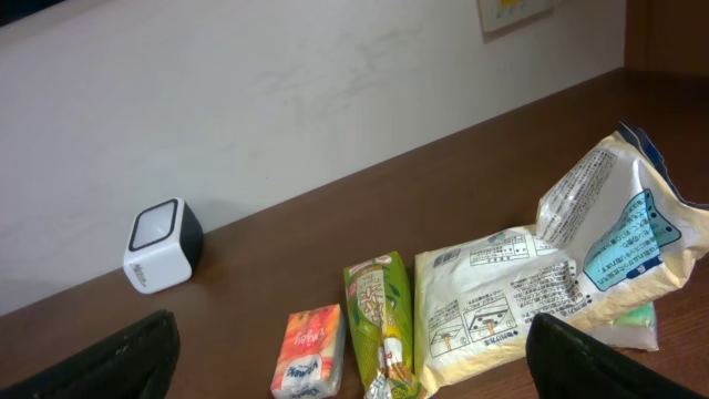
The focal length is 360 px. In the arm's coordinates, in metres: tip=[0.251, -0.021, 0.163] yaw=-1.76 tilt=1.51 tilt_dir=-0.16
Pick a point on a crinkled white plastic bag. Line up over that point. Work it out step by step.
Crinkled white plastic bag: at (614, 245)
Where the gripper would land: below the image
Gap right in the image ~ 0.120 m
Gap up in the image ~ 0.094 m
Image right, in the arm's axes = (cos(yaw), sin(yaw)) = (cos(-1.76), sin(-1.76)) = (-0.188, -0.982)
Image up, in the arm's axes = (-sin(yaw), cos(yaw)) = (0.982, -0.188)
Move = gap right * image right + gap up * image up = 0.120 * (-0.188, -0.982) + 0.094 * (0.982, -0.188) = (0.070, -0.136) m
Target = tip + move = (0.251, -0.021) + (0.070, -0.136) = (0.321, -0.157) m
Distance to move = sqrt(0.070**2 + (-0.136)**2) = 0.153 m
Lined up before the move (within 0.02 m)? 0.153 >= 0.02, so no
